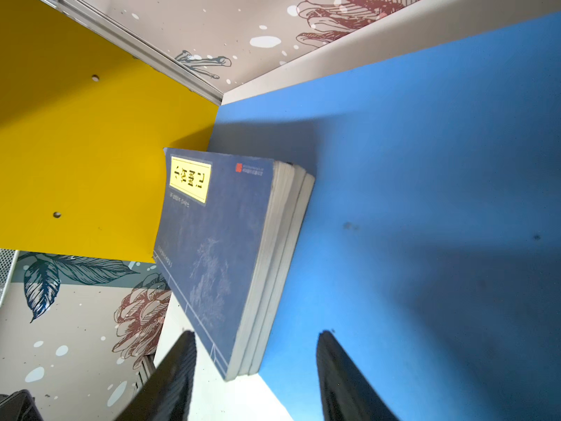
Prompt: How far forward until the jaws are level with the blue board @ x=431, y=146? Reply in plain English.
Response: Along the gripper's pointing direction, the blue board @ x=431, y=146 lies ahead of the fingertips by 47 millimetres.

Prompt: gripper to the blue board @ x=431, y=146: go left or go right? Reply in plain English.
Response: To reach the blue board @ x=431, y=146, the hand has to go right.

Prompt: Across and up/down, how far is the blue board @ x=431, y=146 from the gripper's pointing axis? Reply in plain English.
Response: To line the gripper up with the blue board @ x=431, y=146 in its own frame, it should move 83 millimetres to the right and 61 millimetres up.

